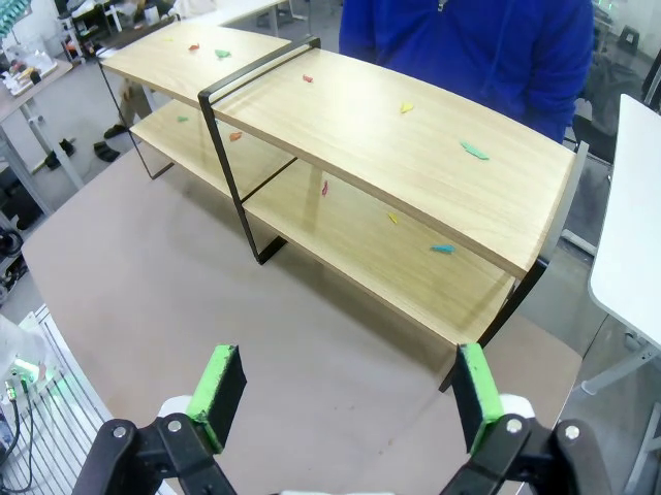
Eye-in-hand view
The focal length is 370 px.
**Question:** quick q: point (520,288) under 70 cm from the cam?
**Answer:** yes

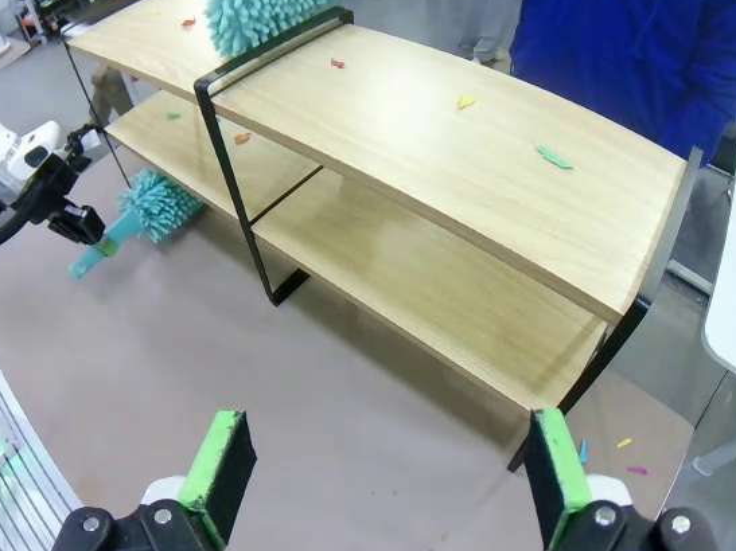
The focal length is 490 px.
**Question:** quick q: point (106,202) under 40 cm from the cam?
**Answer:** no

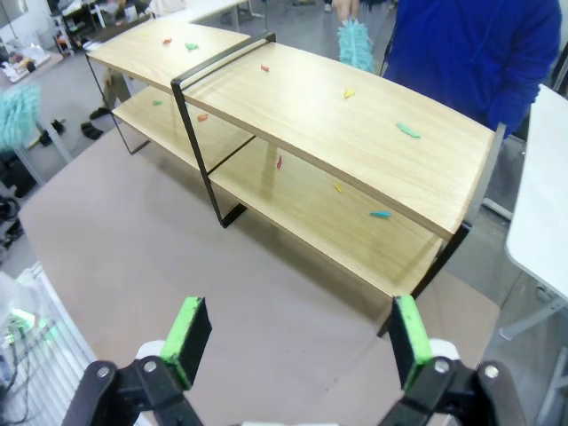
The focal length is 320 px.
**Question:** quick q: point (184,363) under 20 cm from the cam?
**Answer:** yes

